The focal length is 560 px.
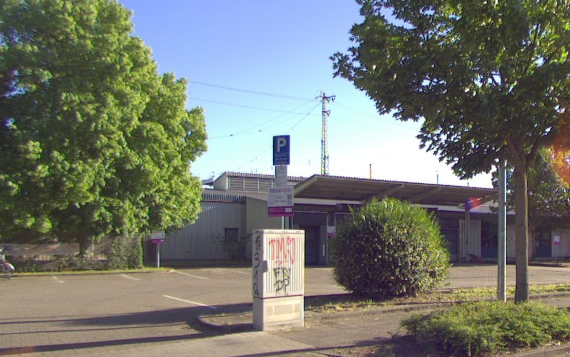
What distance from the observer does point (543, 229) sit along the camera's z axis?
44994 millimetres

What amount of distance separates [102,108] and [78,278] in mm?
7734

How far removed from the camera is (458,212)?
1621 inches

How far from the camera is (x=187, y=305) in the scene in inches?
476

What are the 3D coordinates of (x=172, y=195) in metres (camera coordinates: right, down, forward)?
(-5.48, 0.88, 29.46)

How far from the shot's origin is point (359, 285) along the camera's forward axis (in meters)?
11.8

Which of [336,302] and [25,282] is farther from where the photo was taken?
[25,282]

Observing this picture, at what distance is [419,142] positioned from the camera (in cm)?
856

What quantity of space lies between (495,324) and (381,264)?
15.0ft

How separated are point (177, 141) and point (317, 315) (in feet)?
86.5

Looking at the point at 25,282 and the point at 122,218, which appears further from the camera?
the point at 122,218

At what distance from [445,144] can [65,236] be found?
22017 millimetres

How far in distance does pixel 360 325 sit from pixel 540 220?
34.4 meters

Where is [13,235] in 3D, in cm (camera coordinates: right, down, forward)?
(-1146, 245, 2630)

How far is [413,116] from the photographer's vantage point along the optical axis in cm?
813

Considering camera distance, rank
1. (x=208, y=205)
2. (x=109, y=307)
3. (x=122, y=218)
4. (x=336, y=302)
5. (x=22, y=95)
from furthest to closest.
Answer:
1. (x=208, y=205)
2. (x=22, y=95)
3. (x=122, y=218)
4. (x=109, y=307)
5. (x=336, y=302)

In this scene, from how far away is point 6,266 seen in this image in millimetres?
23382

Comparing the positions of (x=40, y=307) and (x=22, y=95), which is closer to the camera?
(x=40, y=307)

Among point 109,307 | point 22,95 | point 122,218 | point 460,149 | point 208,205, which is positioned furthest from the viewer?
point 208,205

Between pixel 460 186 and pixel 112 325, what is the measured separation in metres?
31.0

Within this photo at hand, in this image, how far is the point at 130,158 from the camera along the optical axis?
27463mm

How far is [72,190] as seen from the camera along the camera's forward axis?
24.6 metres

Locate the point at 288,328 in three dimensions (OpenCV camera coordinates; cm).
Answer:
(5, 216, 837)
